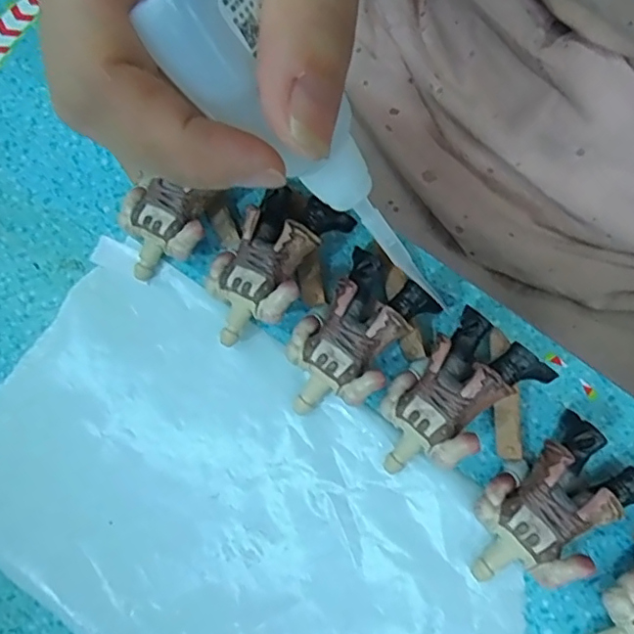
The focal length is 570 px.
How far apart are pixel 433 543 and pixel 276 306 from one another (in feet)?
0.32

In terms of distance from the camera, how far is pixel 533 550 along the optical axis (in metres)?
0.18

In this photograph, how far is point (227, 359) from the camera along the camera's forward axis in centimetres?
21.1

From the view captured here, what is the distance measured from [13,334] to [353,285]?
130mm

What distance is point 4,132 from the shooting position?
0.761ft

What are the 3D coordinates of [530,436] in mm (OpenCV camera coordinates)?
(76, 43, 204)

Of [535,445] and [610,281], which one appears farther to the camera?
[610,281]

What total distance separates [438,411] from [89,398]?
0.408ft

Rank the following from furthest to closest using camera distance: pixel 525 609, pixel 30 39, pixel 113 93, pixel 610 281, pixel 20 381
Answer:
pixel 610 281 > pixel 30 39 > pixel 20 381 > pixel 525 609 > pixel 113 93

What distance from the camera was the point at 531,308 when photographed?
37.3cm

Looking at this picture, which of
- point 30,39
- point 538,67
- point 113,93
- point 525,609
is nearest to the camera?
point 113,93

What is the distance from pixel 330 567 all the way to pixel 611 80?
0.831ft

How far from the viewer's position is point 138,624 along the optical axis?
0.19 m

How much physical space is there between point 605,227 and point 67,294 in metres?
0.28

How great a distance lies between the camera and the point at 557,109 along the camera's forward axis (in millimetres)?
293

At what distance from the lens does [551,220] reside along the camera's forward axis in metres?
0.34

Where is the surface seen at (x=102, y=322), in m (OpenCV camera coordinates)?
(-0.081, 0.002, 0.215)

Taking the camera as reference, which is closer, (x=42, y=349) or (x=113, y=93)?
(x=113, y=93)

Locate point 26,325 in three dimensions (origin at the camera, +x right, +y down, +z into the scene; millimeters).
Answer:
(-110, 3, 217)

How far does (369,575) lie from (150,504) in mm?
80

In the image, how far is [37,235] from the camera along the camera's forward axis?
8.81 inches

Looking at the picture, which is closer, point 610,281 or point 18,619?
point 18,619

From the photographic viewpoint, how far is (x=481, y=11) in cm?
30.3
